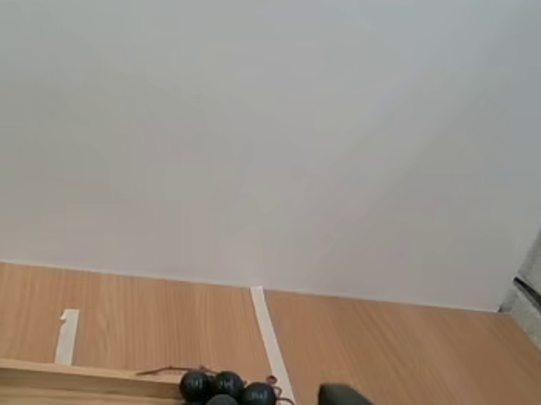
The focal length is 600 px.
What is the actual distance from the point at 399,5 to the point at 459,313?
31.4cm

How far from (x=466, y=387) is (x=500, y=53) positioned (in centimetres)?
27.4

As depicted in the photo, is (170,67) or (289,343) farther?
(289,343)

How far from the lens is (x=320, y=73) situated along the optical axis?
1.575 ft

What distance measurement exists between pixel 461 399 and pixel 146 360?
0.843ft

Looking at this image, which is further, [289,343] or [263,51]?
[289,343]

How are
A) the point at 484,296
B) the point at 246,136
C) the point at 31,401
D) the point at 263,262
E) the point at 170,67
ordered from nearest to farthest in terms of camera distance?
the point at 31,401 < the point at 170,67 < the point at 246,136 < the point at 263,262 < the point at 484,296

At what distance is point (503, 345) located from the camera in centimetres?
58.2

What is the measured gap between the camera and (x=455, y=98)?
0.514 metres

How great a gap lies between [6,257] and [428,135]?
0.379 m

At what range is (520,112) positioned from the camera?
53.2 cm

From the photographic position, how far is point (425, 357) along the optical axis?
532 millimetres

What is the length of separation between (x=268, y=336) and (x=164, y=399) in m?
0.130

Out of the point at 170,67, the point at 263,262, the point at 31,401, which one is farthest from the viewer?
the point at 263,262

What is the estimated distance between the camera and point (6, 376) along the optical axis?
14.44 inches

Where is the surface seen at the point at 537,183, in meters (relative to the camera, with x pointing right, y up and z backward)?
(0.243, 0.017, -0.572)

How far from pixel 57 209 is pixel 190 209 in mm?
112

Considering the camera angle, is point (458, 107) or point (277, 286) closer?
point (458, 107)

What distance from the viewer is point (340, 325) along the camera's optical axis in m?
0.545

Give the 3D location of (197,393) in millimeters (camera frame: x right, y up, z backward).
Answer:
(-45, -117, -357)

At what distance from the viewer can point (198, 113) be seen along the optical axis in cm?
47.7

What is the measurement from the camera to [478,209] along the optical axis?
57.4cm

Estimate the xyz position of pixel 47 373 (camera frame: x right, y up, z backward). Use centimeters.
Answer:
(-14.6, -11.1, -37.2)
